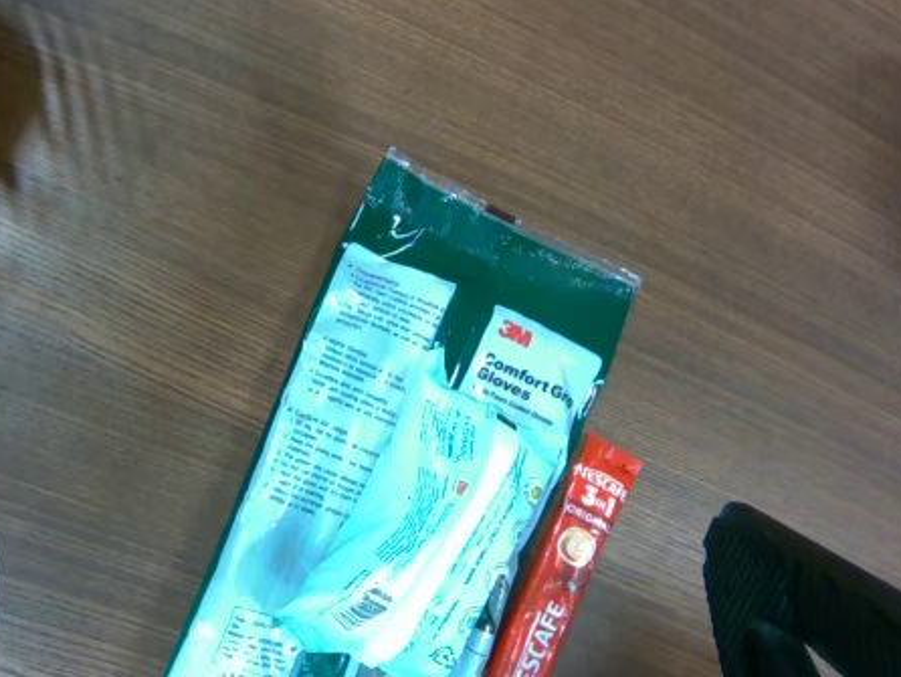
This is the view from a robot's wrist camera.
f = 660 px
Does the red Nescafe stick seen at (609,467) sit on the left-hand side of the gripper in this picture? no
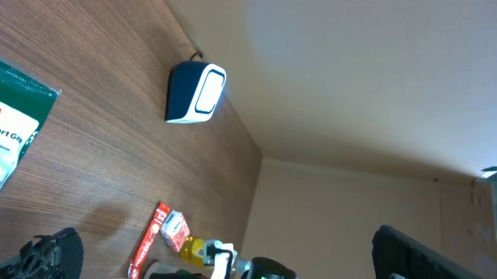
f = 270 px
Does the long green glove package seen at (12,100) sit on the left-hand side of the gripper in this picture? yes
